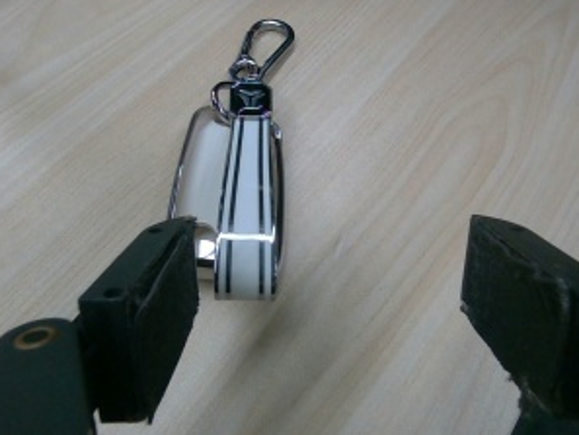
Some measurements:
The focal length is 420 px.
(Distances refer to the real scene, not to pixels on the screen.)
distance between pixel (14, 264) and pixel (373, 410): 13.1 centimeters
distance between pixel (71, 8) and pixel (578, 332): 24.1 centimeters
distance between pixel (342, 406) and pixel (145, 223): 9.4 centimeters
depth order pixel (225, 30) vs pixel (342, 406) - farther: pixel (225, 30)
distance from camera to pixel (145, 223): 15.8 centimeters
pixel (373, 410) depth (from camera): 13.1 centimeters
pixel (578, 332) distance from viewpoint: 6.3 centimeters
distance from camera to pixel (71, 8): 20.7 centimeters
